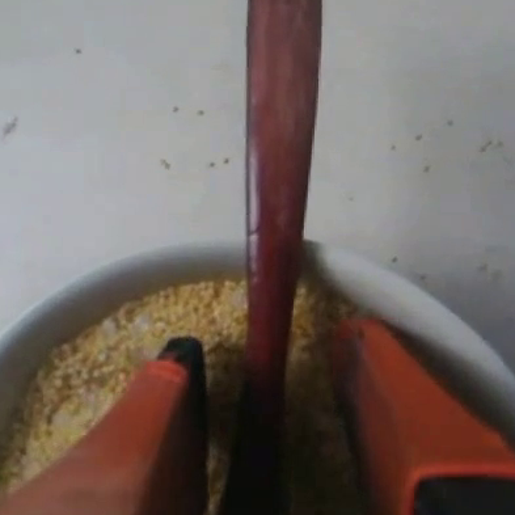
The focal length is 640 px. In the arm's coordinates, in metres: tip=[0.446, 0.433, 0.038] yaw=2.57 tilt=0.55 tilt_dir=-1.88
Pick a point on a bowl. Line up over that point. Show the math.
Bowl: pixel (25, 329)
Going straight down, the gripper lands at: (279, 389)
Error right in the image ≈ -0.051 m
Error up in the image ≈ 0.010 m
Image right, in the arm's axes = (cos(yaw), sin(yaw)) = (cos(2.57), sin(2.57)) = (-0.841, 0.541)
Image up, in the arm's axes = (-sin(yaw), cos(yaw)) = (-0.541, -0.841)
Move = error right × image right + error up × image up = -0.051 × (-0.841, 0.541) + 0.010 × (-0.541, -0.841) = (0.037, -0.036) m
New position = tip + move = (0.446, 0.433) + (0.037, -0.036) = (0.483, 0.397) m
Distance to move = √(0.037² + (-0.036)²) = 0.052 m
Lined up before the move (within 0.02 m)? 0.052 ≥ 0.02, so no
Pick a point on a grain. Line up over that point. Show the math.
Grain: pixel (91, 368)
Going straight down, the gripper lands at: (279, 389)
Error right in the image ≈ -0.039 m
Error up in the image ≈ 0.002 m
Image right, in the arm's axes = (cos(yaw), sin(yaw)) = (cos(2.57), sin(2.57)) = (-0.841, 0.541)
Image up, in the arm's axes = (-sin(yaw), cos(yaw)) = (-0.541, -0.841)
Move = error right × image right + error up × image up = -0.039 × (-0.841, 0.541) + 0.002 × (-0.541, -0.841) = (0.032, -0.023) m
New position = tip + move = (0.446, 0.433) + (0.032, -0.023) = (0.478, 0.410) m
Distance to move = √(0.032² + (-0.023)²) = 0.039 m
Lined up before the move (within 0.02 m)? 0.039 ≥ 0.02, so no
